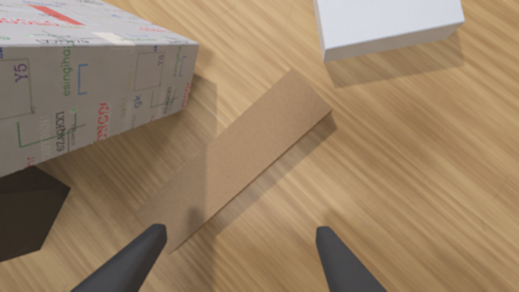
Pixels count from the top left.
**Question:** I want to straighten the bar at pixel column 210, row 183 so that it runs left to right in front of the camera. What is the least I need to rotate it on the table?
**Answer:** 41°

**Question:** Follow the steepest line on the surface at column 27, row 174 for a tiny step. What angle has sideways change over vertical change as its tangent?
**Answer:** 0°

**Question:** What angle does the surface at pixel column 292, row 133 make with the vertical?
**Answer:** 90°

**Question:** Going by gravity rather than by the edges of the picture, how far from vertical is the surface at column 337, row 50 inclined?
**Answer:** 1°

